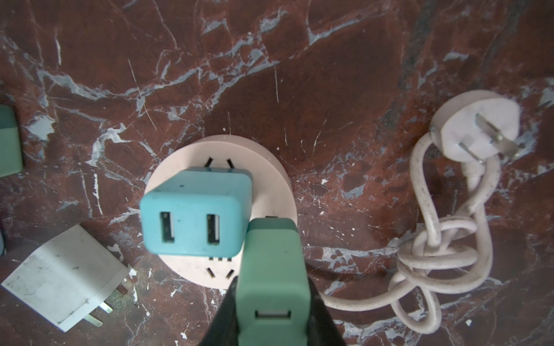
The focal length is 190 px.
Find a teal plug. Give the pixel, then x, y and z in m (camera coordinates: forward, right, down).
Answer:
(192,215), at (0.075, -0.030, 0.015)

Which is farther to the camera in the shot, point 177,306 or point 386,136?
point 177,306

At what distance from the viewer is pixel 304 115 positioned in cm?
13.6

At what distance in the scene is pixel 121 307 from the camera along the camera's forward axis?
0.611 ft

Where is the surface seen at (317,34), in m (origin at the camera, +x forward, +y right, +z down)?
(0.123, 0.030, -0.083)

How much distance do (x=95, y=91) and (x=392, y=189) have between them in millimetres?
224

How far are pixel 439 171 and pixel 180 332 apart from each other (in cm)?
26.7

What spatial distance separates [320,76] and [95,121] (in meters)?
0.160

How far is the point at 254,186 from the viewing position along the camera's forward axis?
119 millimetres

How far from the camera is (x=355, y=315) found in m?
0.185

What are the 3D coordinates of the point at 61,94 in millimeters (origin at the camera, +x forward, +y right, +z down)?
(134, -144, -52)

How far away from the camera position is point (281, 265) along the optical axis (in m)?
0.073

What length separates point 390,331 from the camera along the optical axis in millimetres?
191

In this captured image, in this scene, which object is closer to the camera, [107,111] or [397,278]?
[107,111]

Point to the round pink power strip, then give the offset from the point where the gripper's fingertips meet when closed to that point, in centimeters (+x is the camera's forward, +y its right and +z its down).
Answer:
[270,195], offset (2.6, 0.1, -3.9)

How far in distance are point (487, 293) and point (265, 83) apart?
0.260m

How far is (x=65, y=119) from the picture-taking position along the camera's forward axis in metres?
0.139

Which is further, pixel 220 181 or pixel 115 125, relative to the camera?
pixel 115 125

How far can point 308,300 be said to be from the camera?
0.066m

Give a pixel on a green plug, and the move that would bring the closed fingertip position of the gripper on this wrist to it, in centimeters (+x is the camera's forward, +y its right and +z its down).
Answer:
(273, 270), offset (-2.3, 0.2, -1.8)
